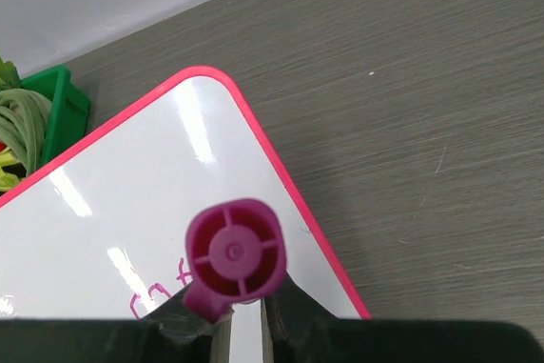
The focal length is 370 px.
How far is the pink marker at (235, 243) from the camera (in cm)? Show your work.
Actual size ≈ 1.9 cm
Opposite edges: (235, 200), (235, 303)
Size in pixels = 303 − 200 = 103 px
Depth = focal length × actual size / size in pixels = 370 × 1.9 / 103 = 6.8 cm
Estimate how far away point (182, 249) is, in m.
0.233
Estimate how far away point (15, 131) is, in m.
0.436
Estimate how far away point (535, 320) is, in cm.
26.1
